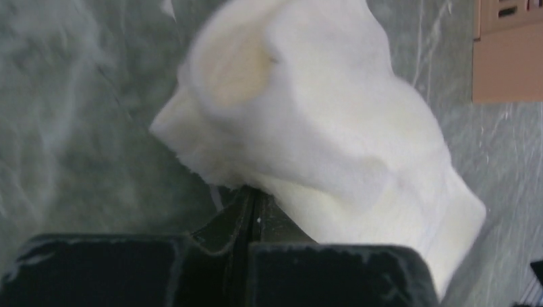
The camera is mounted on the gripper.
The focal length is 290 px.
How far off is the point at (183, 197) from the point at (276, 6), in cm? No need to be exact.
10 centimeters.

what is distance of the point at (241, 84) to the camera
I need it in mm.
132 millimeters.

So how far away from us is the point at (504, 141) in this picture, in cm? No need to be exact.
37 centimeters.

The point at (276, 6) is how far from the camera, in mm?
144 millimeters.

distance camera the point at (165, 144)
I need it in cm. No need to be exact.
13 centimeters.

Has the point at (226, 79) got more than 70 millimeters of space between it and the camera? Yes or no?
Yes.

